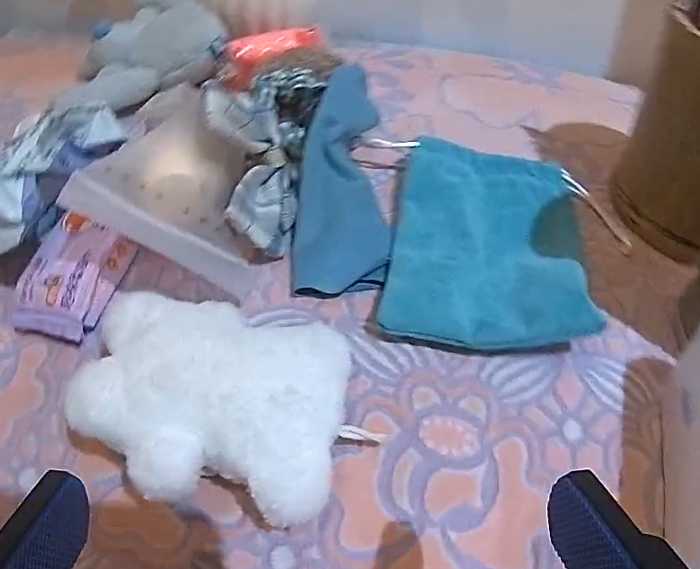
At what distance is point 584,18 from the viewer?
39.7cm

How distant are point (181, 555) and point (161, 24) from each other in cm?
30.9

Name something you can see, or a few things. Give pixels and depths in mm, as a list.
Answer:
- fluffy white toy (210, 395): 151 mm

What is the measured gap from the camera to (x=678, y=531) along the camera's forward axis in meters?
0.15

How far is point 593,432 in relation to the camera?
18.7cm

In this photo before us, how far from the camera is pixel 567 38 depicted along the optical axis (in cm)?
41.2

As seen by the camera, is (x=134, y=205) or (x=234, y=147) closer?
(x=134, y=205)

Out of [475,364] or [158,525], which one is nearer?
[158,525]

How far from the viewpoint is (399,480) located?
17.1 cm

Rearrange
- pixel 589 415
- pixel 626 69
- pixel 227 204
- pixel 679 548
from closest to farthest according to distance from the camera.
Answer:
pixel 679 548 < pixel 589 415 < pixel 227 204 < pixel 626 69

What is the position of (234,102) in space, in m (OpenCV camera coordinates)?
(-0.047, -0.076, 0.220)

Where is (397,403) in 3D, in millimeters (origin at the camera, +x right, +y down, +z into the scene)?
(17, 42, 192)

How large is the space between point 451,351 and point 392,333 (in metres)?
0.02

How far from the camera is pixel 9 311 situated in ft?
0.67

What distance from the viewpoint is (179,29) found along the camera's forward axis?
0.31 m

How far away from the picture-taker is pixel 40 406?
6.96 inches

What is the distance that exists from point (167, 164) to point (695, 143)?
0.23m

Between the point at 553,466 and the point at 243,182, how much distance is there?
0.16 m
